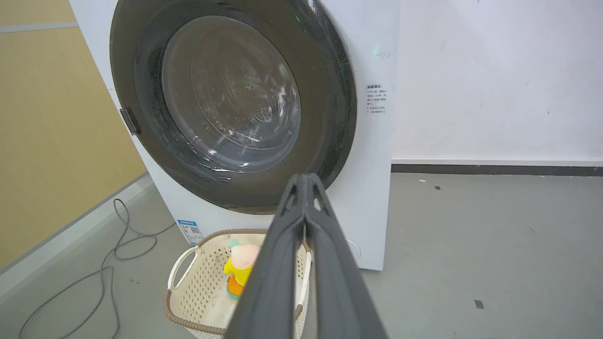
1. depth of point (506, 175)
891 millimeters
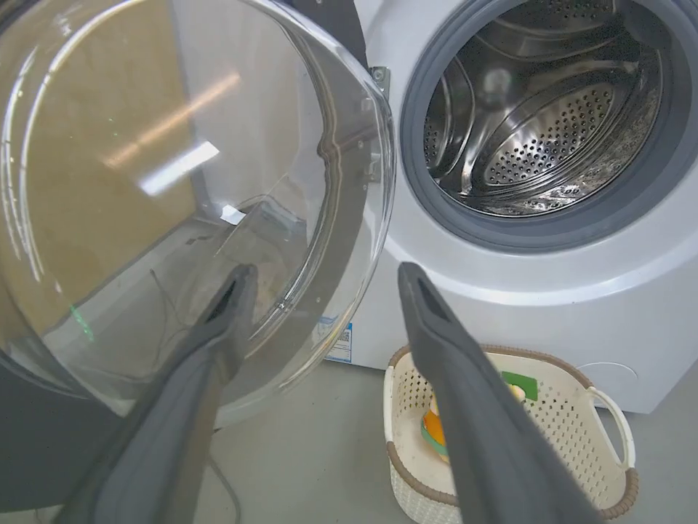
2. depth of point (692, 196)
429 millimeters
